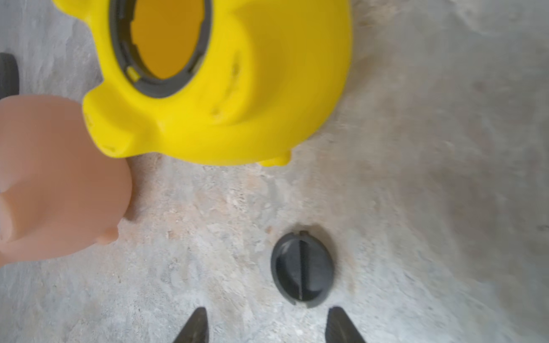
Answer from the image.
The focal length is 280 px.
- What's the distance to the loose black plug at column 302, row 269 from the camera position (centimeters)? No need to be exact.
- The camera is 16 cm from the loose black plug at column 302, row 269.
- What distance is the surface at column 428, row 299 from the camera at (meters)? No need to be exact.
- It's about 0.13 m away.
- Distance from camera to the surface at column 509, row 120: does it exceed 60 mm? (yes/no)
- yes
